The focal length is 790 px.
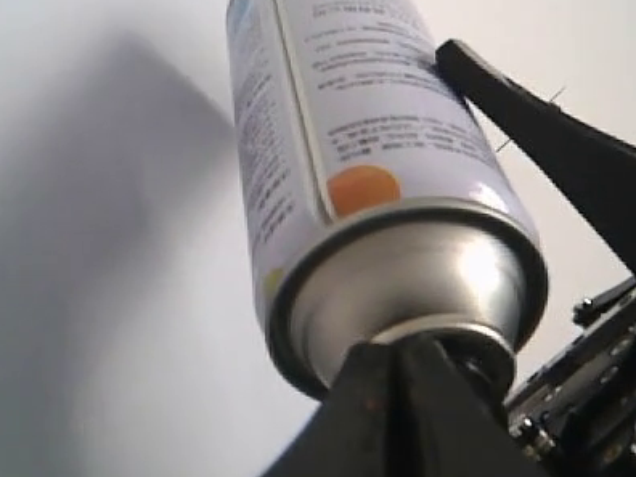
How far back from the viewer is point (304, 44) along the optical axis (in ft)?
0.563

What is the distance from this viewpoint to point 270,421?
0.933 ft

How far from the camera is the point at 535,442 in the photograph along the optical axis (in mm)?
166

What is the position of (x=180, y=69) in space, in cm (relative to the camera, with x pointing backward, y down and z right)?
(-26.0, -5.5, -4.4)

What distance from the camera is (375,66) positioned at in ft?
0.535

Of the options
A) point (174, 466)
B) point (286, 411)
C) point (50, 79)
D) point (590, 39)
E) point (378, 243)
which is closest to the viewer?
point (378, 243)

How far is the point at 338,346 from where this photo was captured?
135 millimetres

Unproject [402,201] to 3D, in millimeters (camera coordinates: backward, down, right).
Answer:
(-132, -6, 14)

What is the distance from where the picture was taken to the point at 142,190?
249 millimetres

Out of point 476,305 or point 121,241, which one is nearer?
point 476,305

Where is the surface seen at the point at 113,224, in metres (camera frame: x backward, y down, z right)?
(-0.242, -0.004, -0.060)

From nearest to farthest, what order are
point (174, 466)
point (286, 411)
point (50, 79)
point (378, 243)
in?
point (378, 243) → point (50, 79) → point (174, 466) → point (286, 411)

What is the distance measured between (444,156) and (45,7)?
0.460 ft

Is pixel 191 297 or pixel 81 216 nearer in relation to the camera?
pixel 81 216

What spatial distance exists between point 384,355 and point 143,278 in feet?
0.501

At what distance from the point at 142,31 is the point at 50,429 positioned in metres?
0.120

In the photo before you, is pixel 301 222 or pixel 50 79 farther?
pixel 50 79

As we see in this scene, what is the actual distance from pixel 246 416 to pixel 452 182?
163 millimetres

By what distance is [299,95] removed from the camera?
0.161 metres

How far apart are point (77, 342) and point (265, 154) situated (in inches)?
4.15

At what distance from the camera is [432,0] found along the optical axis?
1.176ft

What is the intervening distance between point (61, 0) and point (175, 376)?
4.61 inches

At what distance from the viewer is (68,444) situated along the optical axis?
0.232m
